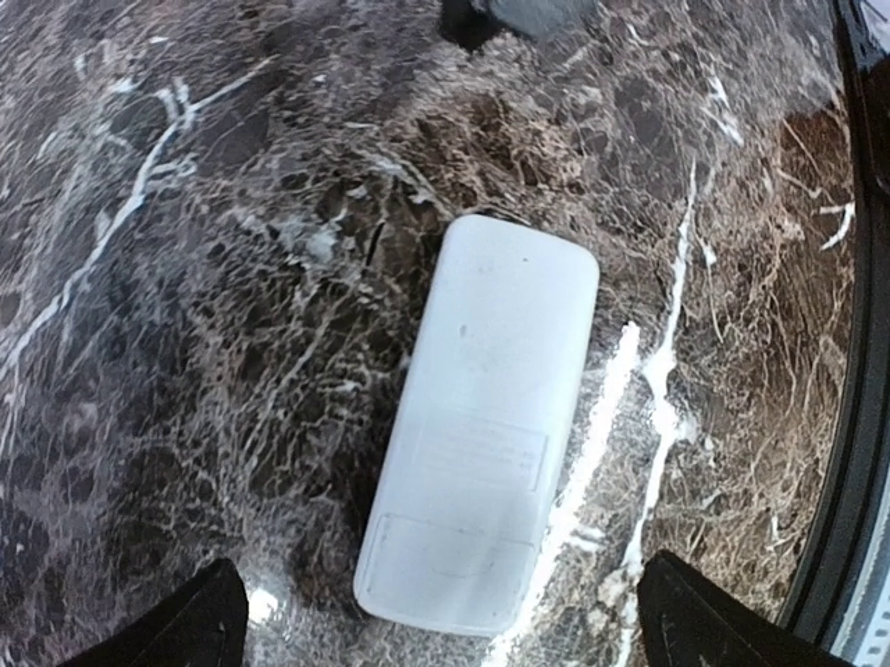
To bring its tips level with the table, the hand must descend 6 cm.
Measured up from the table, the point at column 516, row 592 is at 2 cm.
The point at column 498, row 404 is 2 cm above the table.
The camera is 16 cm above the table.
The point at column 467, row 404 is 2 cm above the table.
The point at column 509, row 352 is 2 cm above the table.
